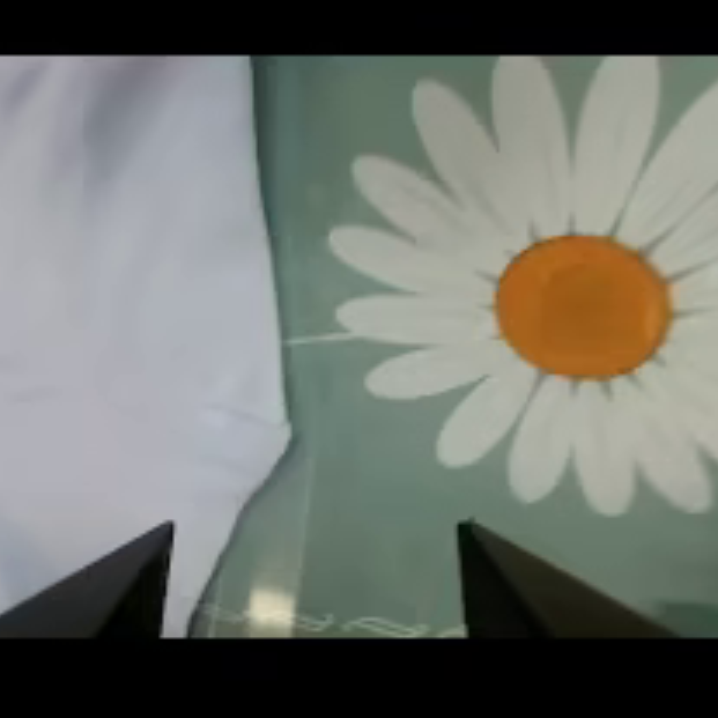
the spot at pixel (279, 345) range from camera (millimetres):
220
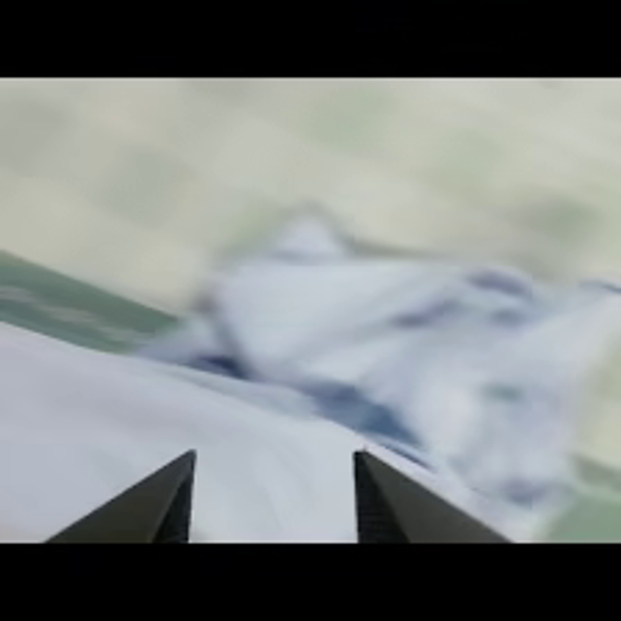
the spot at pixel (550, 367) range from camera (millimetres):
369
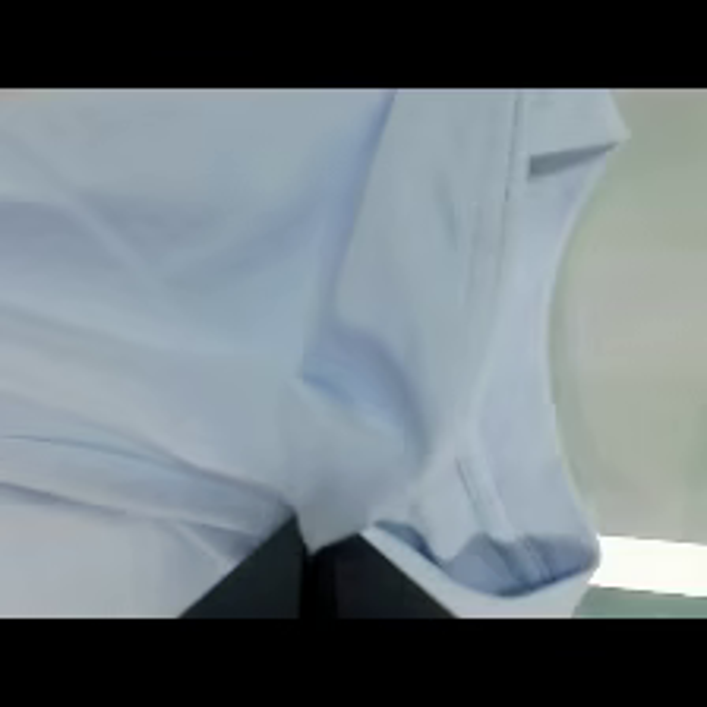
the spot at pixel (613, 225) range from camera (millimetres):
202
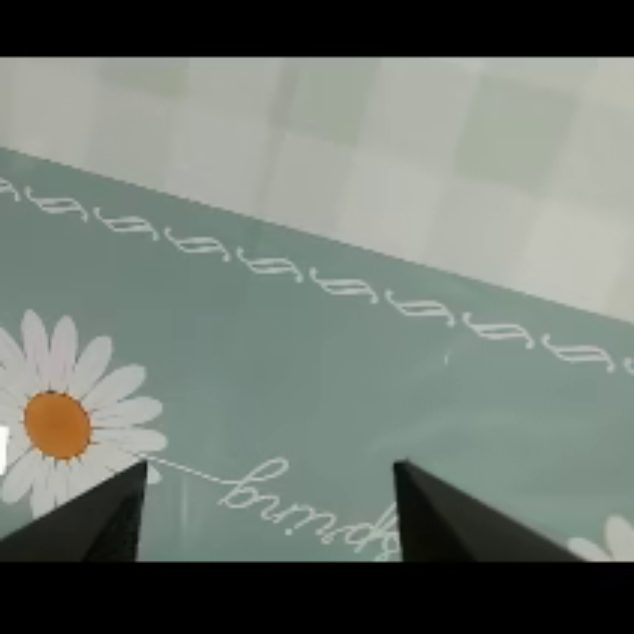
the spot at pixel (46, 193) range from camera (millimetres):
319
